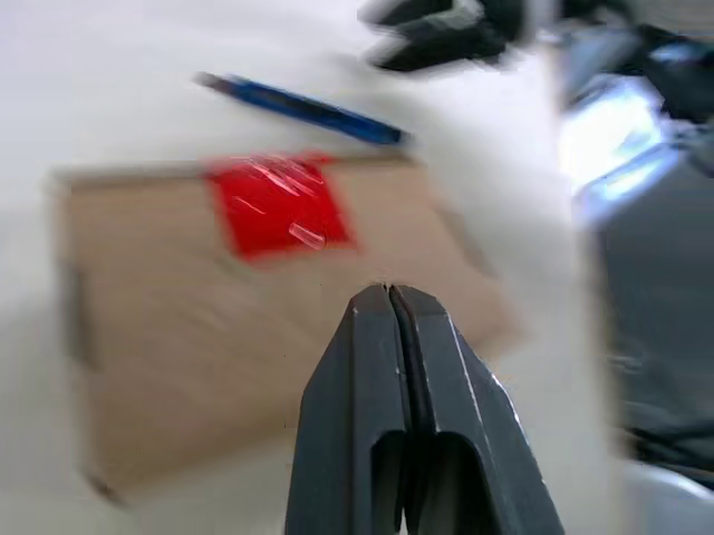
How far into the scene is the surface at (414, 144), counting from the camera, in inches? Maybe 10.7 inches.
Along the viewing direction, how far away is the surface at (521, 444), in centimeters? 5.9 centimeters or so.
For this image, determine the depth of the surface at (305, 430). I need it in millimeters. 61 millimeters.
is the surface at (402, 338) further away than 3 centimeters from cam yes
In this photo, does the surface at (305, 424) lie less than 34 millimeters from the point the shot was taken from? no
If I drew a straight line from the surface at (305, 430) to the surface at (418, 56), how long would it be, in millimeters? About 266 millimeters apart.
